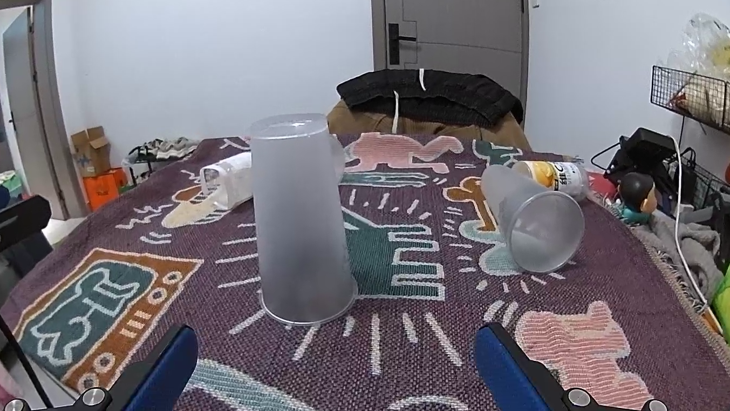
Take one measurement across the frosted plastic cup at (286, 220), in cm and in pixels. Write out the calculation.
Actual size ≈ 6.4 cm
Edge pixels: (256, 223), (342, 215)
Size in pixels = √((342 - 256)² + (223 - 215)²) = 86 px
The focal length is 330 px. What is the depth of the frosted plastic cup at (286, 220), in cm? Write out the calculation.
Depth = focal length × actual size / size in pixels = 330 × 6.4 / 86 = 24.6 cm
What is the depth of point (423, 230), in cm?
38.1
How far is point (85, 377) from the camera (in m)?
0.196
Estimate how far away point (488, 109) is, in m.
0.695
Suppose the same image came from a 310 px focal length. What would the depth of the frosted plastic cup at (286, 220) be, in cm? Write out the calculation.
Depth = focal length × actual size / size in pixels = 310 × 6.4 / 86 = 23.1 cm
